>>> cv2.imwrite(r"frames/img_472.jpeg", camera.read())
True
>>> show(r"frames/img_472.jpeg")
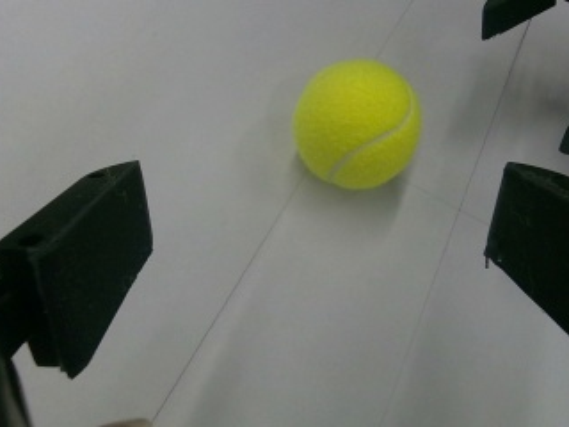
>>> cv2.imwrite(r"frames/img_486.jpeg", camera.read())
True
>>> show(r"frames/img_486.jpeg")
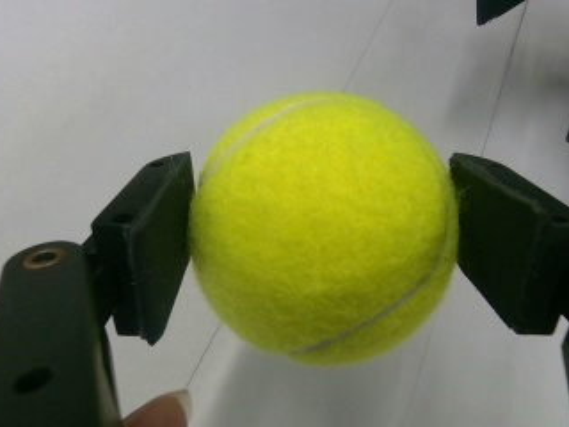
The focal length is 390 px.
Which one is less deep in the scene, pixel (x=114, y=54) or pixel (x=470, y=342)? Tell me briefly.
Pixel (x=470, y=342).
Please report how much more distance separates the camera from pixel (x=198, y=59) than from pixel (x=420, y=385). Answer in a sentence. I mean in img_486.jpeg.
Pixel (x=198, y=59) sits 6.7 cm further back.
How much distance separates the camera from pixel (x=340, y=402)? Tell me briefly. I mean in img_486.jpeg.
Around 16.7 cm.
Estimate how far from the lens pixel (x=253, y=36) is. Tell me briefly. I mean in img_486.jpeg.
Somewhere near 25.3 cm.
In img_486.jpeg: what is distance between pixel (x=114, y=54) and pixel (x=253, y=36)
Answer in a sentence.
They're about 8.7 cm apart.
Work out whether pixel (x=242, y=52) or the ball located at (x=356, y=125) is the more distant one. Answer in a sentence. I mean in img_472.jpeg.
Pixel (x=242, y=52) is further away.
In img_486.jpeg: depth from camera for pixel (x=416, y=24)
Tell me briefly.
27.6 cm from the camera.
